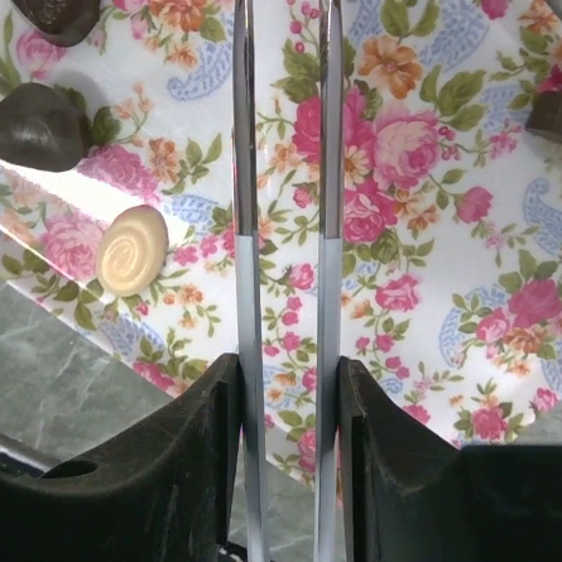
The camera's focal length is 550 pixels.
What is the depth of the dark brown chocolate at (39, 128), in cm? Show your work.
Physical span ≈ 2.9 cm
Edge pixels: (30, 167), (50, 88)
Apparent span = √((50 − 30)² + (167 − 88)²) = 81 px
Distance = focal length × physical span ÷ apparent span = 550 × 2.9 ÷ 81 = 19.7 cm
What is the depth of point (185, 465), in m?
0.09
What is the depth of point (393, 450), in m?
0.08
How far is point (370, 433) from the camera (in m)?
0.09
